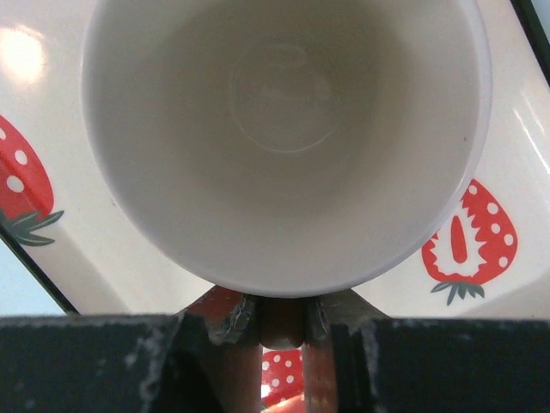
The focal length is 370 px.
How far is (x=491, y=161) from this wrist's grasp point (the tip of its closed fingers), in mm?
108

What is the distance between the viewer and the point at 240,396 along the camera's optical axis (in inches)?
2.56

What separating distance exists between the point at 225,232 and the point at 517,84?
0.480 feet

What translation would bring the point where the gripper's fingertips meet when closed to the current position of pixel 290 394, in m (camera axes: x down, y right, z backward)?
(0.096, 0.007, -0.074)

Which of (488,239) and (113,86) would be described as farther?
(488,239)

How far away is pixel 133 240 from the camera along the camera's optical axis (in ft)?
0.674

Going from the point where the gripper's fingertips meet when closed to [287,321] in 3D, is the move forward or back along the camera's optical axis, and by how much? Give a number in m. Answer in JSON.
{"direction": "back", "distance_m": 0.046}

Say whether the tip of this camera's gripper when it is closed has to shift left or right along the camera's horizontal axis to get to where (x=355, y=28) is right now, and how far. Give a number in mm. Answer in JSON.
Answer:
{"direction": "right", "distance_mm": 21}

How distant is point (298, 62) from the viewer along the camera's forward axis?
0.143 meters

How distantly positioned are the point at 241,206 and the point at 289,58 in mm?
72

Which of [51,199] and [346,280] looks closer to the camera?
[346,280]

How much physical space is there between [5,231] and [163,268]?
0.279 ft

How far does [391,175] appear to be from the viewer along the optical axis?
0.093 metres

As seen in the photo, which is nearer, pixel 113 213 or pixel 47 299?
pixel 113 213

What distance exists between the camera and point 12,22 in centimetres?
17.7

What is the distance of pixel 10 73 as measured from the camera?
184 millimetres

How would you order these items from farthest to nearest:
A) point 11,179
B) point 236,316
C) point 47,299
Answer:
point 47,299 → point 11,179 → point 236,316

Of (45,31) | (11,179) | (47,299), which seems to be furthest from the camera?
(47,299)

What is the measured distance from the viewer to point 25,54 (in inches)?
7.11

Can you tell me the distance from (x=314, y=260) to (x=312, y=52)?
0.292ft

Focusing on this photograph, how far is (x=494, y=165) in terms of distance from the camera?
0.559 feet

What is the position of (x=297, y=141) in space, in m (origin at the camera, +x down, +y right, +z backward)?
(-0.027, 0.009, -0.152)

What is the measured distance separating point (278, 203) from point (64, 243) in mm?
160

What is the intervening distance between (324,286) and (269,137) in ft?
0.270

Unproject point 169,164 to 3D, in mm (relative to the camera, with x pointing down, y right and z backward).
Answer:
(-11, -27, -95)

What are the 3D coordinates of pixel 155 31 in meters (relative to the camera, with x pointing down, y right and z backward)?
(-0.041, -0.028, -0.087)

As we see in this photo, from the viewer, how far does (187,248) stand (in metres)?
0.085
